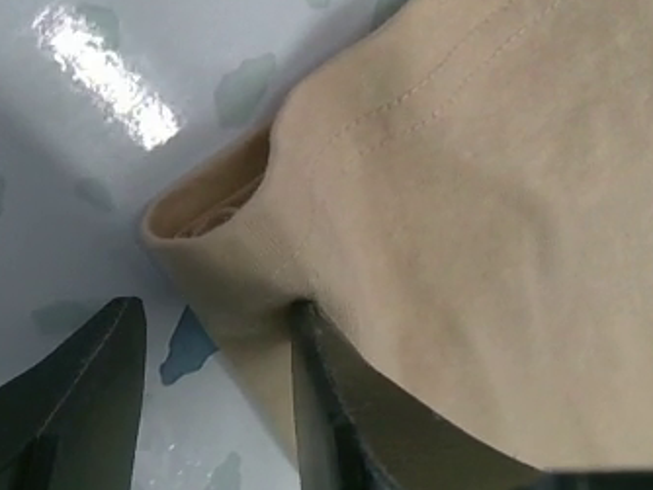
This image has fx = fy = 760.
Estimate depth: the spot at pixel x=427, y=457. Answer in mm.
The photo places the spot at pixel x=427, y=457 at a depth of 79 millimetres.
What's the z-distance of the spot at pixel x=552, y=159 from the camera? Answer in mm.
The camera sees the spot at pixel x=552, y=159 at a depth of 183 millimetres.
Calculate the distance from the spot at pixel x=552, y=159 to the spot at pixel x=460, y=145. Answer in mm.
A string stretched from the spot at pixel x=552, y=159 to the spot at pixel x=460, y=145 would measure 26 millimetres.
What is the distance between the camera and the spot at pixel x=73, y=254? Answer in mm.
The camera sees the spot at pixel x=73, y=254 at a depth of 141 millimetres.
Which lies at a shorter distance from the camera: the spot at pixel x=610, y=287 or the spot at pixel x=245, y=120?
Of the spot at pixel x=610, y=287 and the spot at pixel x=245, y=120, nearest the camera position is the spot at pixel x=245, y=120.
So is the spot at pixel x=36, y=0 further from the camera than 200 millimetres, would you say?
No.
